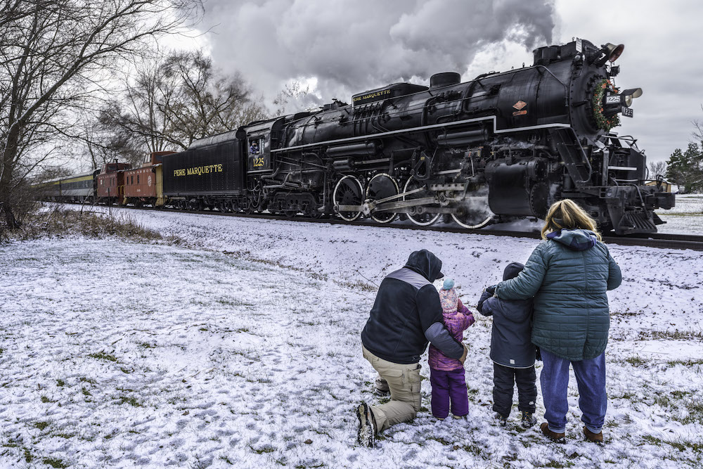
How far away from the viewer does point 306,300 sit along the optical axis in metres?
6.02

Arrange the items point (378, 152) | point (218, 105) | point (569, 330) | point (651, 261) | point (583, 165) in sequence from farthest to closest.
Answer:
point (218, 105) → point (378, 152) → point (583, 165) → point (651, 261) → point (569, 330)

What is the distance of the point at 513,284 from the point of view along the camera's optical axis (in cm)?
279

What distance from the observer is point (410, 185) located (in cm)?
1078

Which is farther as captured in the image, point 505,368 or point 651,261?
point 651,261

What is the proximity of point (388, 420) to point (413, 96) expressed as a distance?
9317 mm

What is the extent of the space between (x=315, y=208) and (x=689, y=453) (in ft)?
38.9

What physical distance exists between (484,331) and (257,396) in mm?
2979

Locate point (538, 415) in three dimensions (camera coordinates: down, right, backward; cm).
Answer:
(137, 141, -315)

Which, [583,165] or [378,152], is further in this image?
[378,152]

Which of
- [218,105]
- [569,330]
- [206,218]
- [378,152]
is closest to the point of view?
[569,330]

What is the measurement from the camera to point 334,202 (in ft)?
42.7

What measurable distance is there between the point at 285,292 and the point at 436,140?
5530 mm

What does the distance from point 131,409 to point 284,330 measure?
1893 millimetres

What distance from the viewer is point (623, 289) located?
5.97 meters

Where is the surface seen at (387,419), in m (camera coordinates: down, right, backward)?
(1.26, 0.24, -2.85)

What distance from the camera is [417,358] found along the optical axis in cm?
298

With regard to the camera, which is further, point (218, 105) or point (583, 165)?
point (218, 105)

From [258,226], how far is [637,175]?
32.1 ft

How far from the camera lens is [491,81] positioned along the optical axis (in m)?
9.32

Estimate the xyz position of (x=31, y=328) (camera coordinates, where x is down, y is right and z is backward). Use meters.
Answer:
(0.96, -3.27, -4.27)

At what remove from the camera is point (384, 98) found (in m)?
11.6

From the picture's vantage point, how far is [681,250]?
6445 mm
